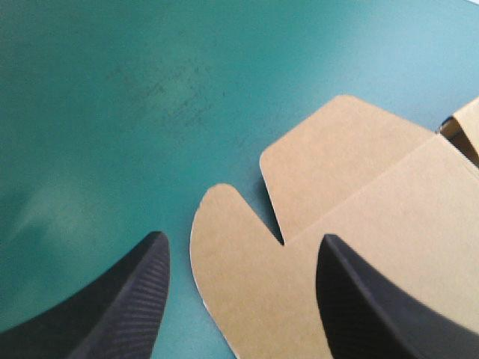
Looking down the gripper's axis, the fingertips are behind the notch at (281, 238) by 247 millimetres.
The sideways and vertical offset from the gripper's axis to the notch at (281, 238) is 44 millimetres right and 148 millimetres down.
